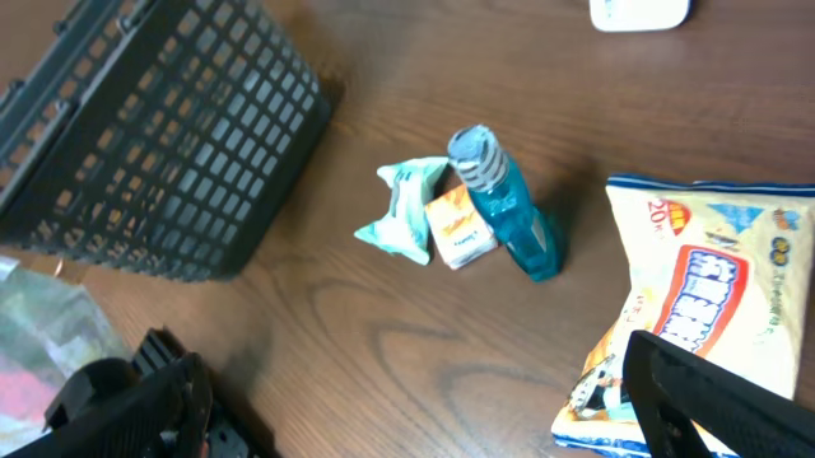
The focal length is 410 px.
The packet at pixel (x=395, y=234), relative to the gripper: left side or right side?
left
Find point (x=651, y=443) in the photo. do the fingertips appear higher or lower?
higher
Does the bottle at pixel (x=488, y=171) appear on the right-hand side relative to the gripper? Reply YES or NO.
YES
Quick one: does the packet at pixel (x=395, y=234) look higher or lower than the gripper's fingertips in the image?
higher
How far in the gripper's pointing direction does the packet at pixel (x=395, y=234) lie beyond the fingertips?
about 0.318 m
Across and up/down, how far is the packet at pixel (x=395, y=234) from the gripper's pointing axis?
left: 0.011 m, then down: 0.116 m
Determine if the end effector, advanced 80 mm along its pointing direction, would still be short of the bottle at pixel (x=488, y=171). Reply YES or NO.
YES
